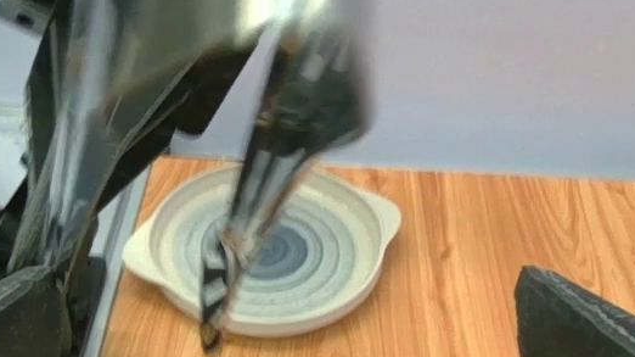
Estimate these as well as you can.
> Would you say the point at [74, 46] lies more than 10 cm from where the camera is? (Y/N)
Y
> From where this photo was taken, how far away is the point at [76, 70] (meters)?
0.206
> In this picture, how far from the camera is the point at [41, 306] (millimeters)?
135
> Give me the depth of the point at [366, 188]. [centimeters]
71.0
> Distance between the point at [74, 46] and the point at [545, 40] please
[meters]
0.583
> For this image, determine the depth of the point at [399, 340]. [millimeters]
571
